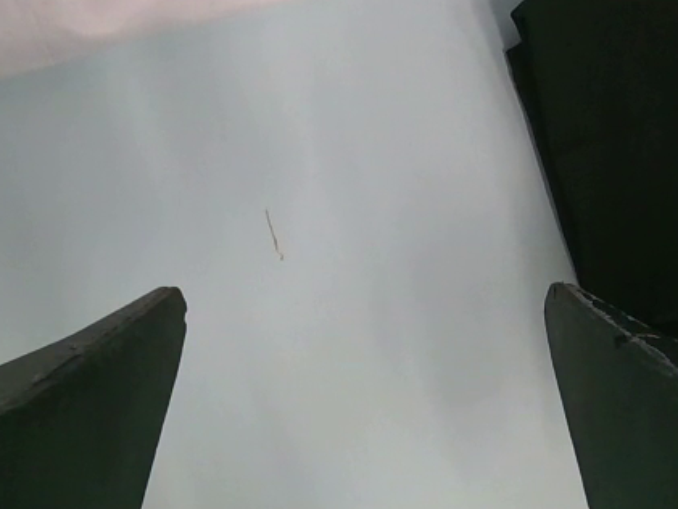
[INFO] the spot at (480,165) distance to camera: 31.9 cm
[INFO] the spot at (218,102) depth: 27.5 cm
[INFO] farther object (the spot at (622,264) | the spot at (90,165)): the spot at (622,264)
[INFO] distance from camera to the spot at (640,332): 10.8 cm
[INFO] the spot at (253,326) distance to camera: 29.9 cm
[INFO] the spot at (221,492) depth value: 31.0 cm
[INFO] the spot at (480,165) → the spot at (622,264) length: 9.7 cm
